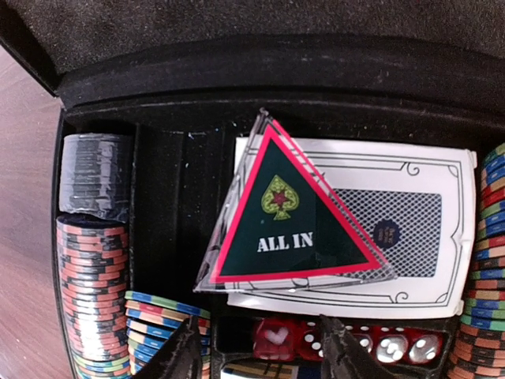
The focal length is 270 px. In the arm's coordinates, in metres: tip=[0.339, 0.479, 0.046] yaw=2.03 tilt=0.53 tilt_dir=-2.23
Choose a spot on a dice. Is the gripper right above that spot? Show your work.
Dice: pixel (394, 343)
Spot straight below the gripper: (265, 323)
Offset right in the picture ≈ 0.054 m
Offset up in the picture ≈ -0.011 m
Picture right, in the arm's axes = (cos(yaw), sin(yaw)) = (cos(2.03), sin(2.03)) = (-0.443, 0.896)
Picture up, in the arm's axes = (-sin(yaw), cos(yaw)) = (-0.896, -0.443)
Move = offset right × picture right + offset up × picture up = 0.054 × (-0.443, 0.896) + (-0.011) × (-0.896, -0.443) = (-0.014, 0.053) m
Target = tip + move = (0.339, 0.479) + (-0.014, 0.053) = (0.325, 0.532) m
Length of the move = √((-0.014)² + 0.053²) = 0.055 m
Lined up (within 0.02 m)? 0.055 ≥ 0.02, so no
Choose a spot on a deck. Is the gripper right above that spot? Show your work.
Deck: pixel (410, 229)
Spot straight below the gripper: (265, 323)
Offset right in the picture ≈ 0.053 m
Offset up in the picture ≈ 0.039 m
Picture right, in the arm's axes = (cos(yaw), sin(yaw)) = (cos(2.03), sin(2.03)) = (-0.443, 0.896)
Picture up, in the arm's axes = (-sin(yaw), cos(yaw)) = (-0.896, -0.443)
Move = offset right × picture right + offset up × picture up = 0.053 × (-0.443, 0.896) + 0.039 × (-0.896, -0.443) = (-0.058, 0.030) m
Target = tip + move = (0.339, 0.479) + (-0.058, 0.030) = (0.281, 0.509) m
Length of the move = √((-0.058)² + 0.030²) = 0.065 m
Lined up (within 0.02 m)? 0.065 ≥ 0.02, so no
